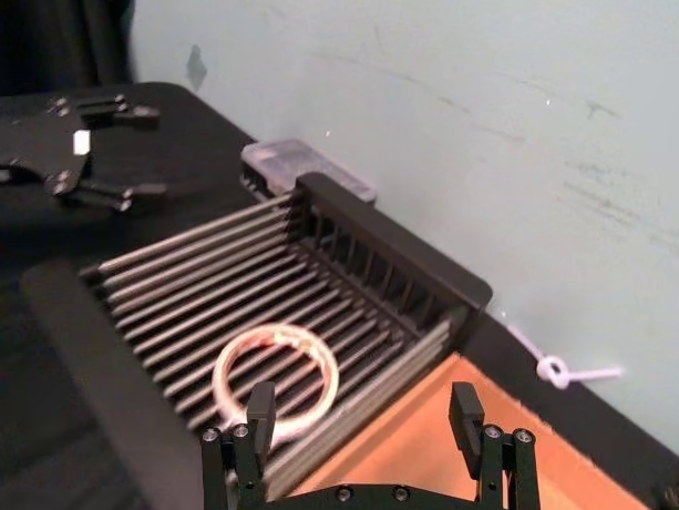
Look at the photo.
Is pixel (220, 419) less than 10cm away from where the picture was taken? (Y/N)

N

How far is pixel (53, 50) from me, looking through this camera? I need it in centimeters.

It's roughly 84.8cm from the lens.

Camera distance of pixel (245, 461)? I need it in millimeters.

The camera is 145mm from pixel (245, 461).

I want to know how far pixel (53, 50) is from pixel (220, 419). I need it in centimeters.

About 87.4cm, straight-line.

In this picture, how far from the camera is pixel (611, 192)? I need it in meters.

Roughly 0.317m from the viewpoint.

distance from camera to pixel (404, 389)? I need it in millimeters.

Looks like 312mm.

